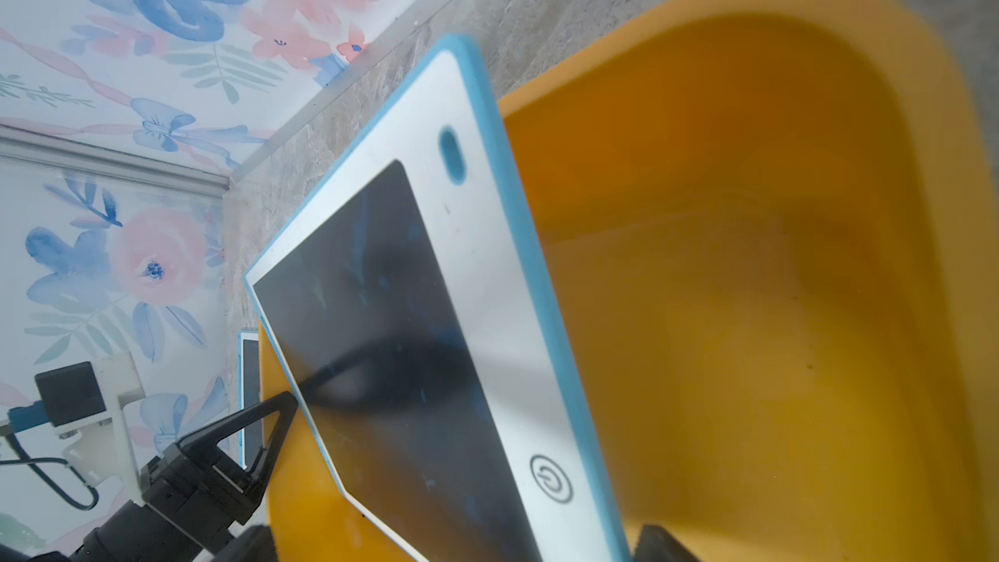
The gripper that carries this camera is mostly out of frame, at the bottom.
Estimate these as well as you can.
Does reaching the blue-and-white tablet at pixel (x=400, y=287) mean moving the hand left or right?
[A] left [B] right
A
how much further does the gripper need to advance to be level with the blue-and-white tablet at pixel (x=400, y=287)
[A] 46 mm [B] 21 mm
A
